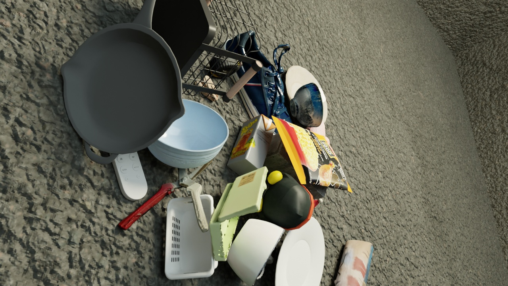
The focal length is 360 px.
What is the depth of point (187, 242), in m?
0.58
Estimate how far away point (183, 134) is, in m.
0.60
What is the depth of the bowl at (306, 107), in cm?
92.1
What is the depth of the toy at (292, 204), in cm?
70.4
